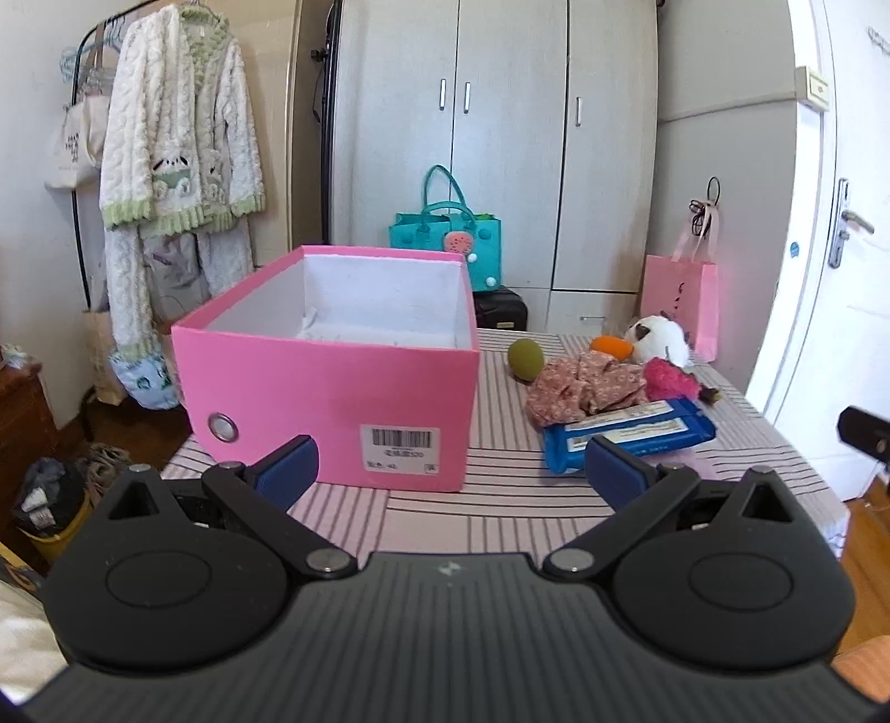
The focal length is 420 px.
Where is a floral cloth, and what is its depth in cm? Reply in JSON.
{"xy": [583, 384], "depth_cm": 31.9}
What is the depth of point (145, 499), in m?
0.067
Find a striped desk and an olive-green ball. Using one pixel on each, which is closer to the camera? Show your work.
Striped desk: pixel (500, 501), depth ~ 26.2 cm
Olive-green ball: pixel (525, 360), depth ~ 41.5 cm
Compare the depths: 26.2 < 41.5
Answer: striped desk
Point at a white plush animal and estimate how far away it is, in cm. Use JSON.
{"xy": [659, 337], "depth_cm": 42.2}
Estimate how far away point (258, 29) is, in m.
0.934
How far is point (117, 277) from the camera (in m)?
0.724
